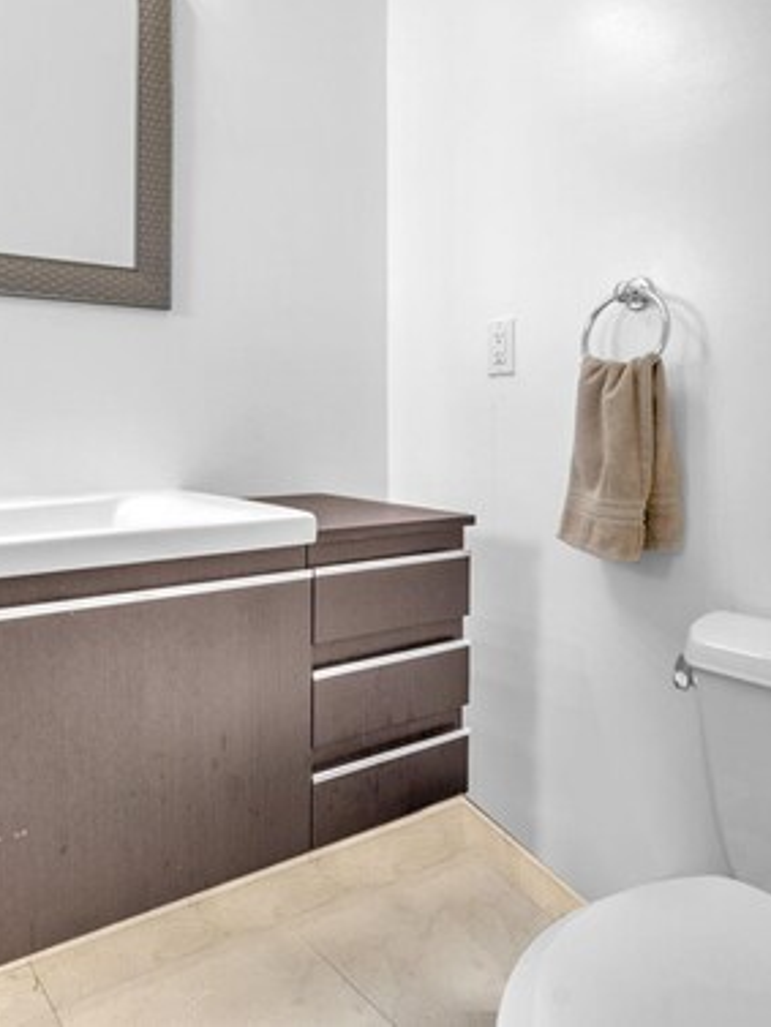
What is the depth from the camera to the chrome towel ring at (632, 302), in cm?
134.7
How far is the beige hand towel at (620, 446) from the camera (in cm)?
128.1
